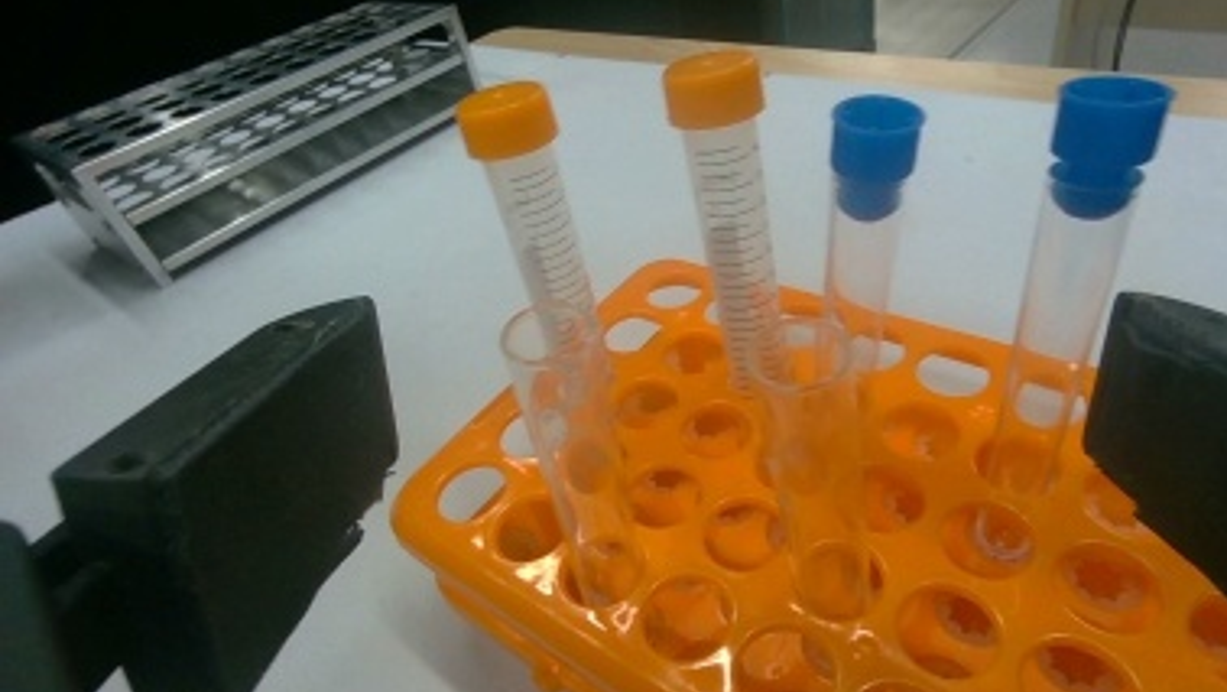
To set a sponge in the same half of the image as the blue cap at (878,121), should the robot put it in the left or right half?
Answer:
right
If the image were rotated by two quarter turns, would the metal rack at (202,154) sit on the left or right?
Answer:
right
